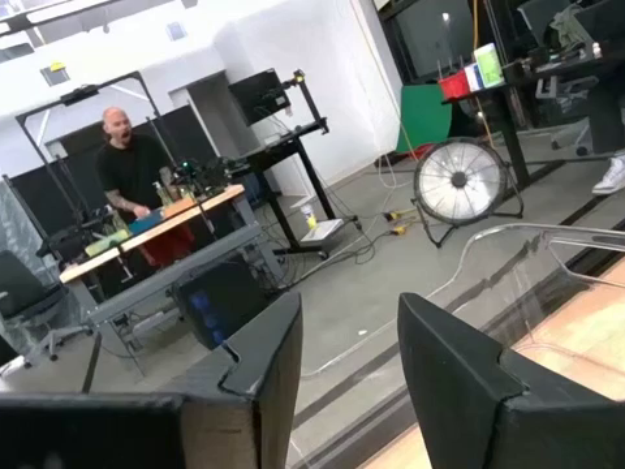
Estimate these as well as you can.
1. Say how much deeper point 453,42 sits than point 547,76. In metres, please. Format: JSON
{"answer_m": 2.18}
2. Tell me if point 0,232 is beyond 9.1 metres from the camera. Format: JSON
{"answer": false}
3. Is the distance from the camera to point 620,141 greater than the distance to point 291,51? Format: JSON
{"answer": false}
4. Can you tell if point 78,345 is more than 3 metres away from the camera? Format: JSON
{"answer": true}
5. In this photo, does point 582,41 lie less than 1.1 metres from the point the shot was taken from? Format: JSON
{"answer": false}
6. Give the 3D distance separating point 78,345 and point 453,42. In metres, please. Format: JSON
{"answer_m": 4.88}
